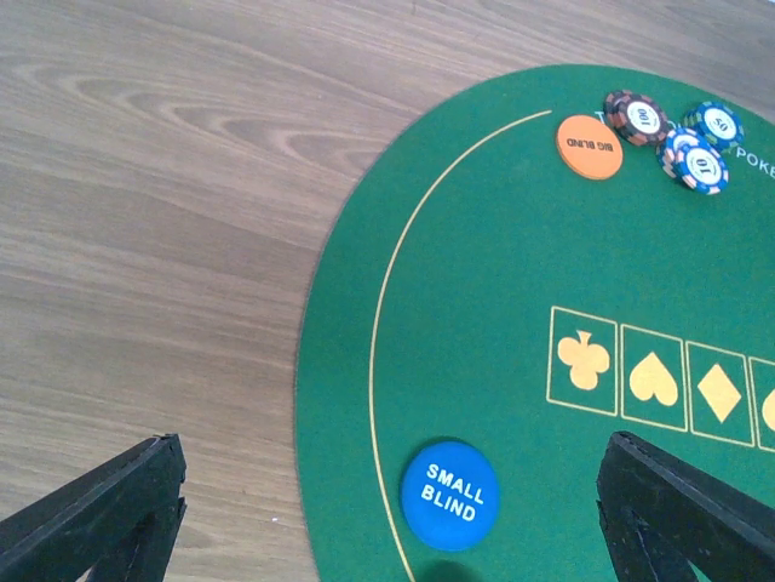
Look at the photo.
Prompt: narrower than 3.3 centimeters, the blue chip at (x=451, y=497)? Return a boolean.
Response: False

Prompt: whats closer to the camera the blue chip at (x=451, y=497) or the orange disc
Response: Looks like the blue chip.

